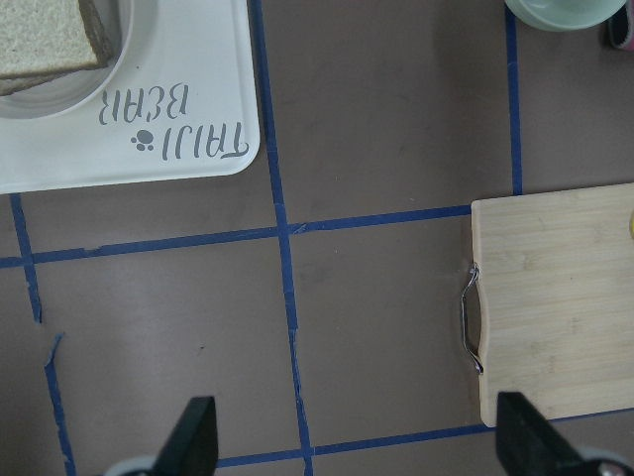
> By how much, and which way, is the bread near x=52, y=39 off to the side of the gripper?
Left 230 mm.
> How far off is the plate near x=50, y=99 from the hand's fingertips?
403 mm.
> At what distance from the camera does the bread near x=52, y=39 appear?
373 mm.
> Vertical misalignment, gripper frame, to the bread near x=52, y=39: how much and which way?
Up 195 mm.
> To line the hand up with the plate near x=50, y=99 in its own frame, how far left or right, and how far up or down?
Left 255 mm, then up 153 mm.
